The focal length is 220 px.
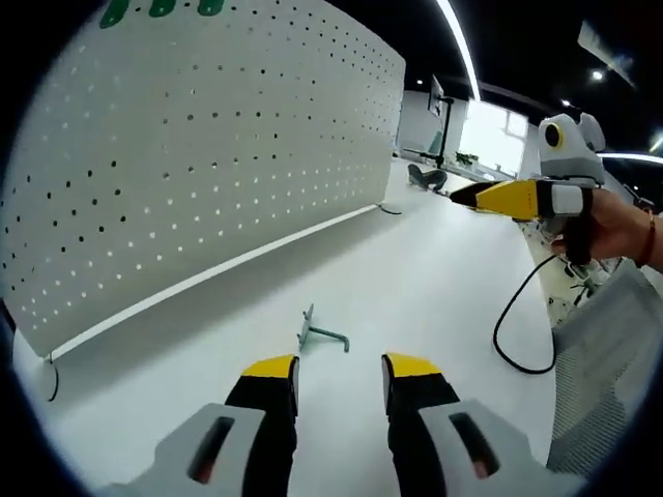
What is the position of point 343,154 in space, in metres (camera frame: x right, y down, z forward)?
(0.010, -0.161, 0.333)

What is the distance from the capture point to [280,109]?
0.21 meters

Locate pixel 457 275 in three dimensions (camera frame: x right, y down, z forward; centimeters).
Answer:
(18.1, 3.4, 29.5)

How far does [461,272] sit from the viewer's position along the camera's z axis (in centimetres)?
30.2

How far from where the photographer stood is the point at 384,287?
0.844 feet

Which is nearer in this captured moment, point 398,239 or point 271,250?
point 271,250

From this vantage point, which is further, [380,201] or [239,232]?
[380,201]

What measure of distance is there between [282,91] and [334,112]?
0.10 metres

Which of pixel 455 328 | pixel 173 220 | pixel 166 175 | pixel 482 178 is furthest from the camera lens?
pixel 482 178

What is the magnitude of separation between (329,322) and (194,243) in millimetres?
165

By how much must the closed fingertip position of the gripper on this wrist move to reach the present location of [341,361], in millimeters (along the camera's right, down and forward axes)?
(6, 39, 42)

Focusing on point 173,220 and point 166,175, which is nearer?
point 166,175

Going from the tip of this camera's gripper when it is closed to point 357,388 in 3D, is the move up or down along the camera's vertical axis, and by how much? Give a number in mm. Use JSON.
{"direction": "down", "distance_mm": 53}

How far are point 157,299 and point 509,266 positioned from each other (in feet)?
1.88

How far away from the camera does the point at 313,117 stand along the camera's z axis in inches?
9.81

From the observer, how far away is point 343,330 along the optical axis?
195 mm

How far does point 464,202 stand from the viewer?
16.7cm

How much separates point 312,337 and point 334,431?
0.287 feet

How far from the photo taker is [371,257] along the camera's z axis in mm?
312

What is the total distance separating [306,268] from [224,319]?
0.12 metres

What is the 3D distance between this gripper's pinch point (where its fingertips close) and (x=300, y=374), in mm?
57

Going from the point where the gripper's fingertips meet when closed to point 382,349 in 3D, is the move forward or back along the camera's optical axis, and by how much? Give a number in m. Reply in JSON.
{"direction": "forward", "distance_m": 0.056}

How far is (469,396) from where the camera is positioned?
0.14 meters

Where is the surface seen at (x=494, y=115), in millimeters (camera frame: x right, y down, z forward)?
(3869, -3395, 3515)

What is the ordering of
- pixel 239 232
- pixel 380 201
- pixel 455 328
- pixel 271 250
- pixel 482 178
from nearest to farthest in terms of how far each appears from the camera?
pixel 455 328 → pixel 239 232 → pixel 271 250 → pixel 380 201 → pixel 482 178

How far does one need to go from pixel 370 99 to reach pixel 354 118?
5.8 cm

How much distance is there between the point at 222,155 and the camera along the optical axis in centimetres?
18.4
